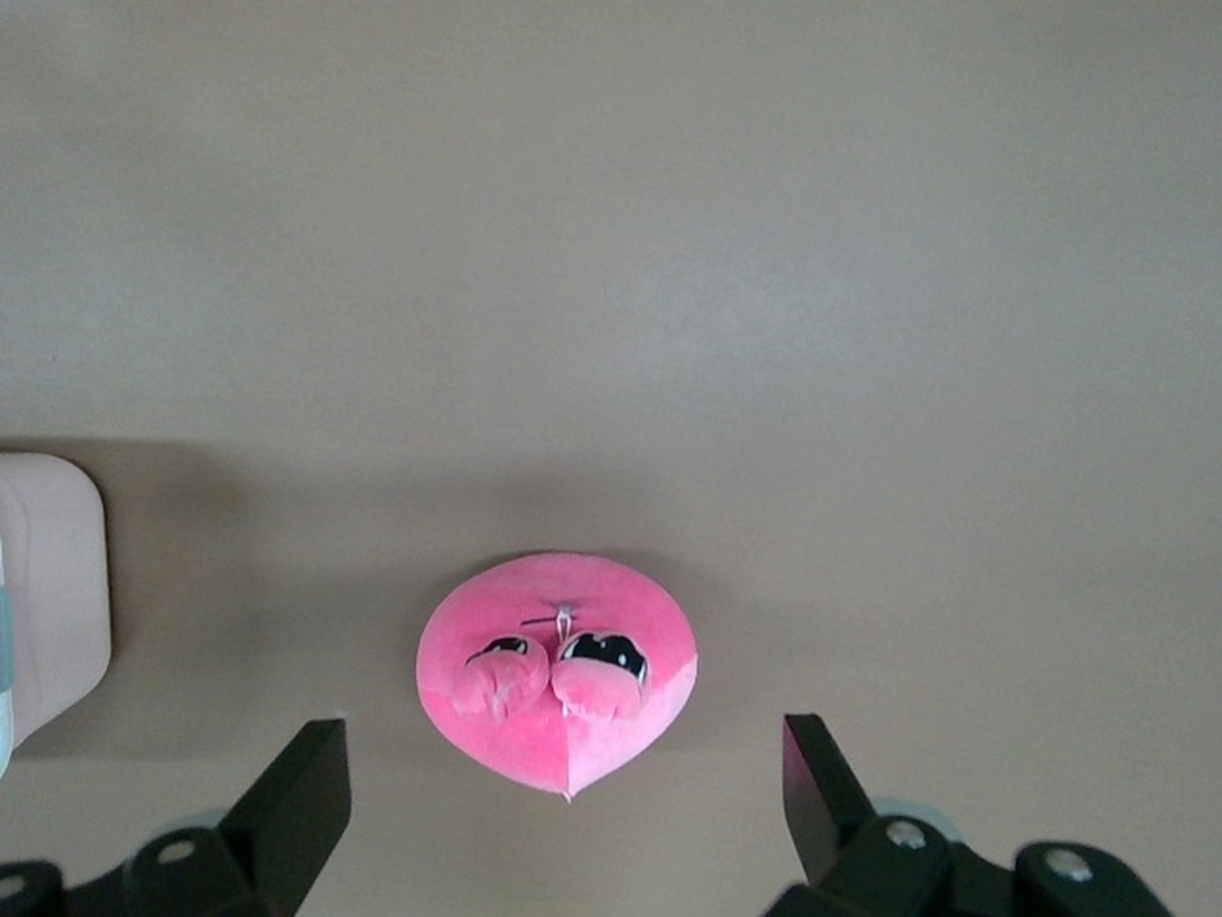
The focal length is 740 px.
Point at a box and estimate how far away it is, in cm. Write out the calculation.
Location: (48, 595)
Edge pixels: (56, 457), (56, 715)
Size in the image = 715 - 457 = 258 px
True size ≈ 18.4 cm
Distance = focal length × true size / size in the image = 740 × 18.4 / 258 = 52.8 cm
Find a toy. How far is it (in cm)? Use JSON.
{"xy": [558, 660], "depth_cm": 41.3}
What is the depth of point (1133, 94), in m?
0.533
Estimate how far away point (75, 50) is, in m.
0.539
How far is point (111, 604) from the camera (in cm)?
58.3
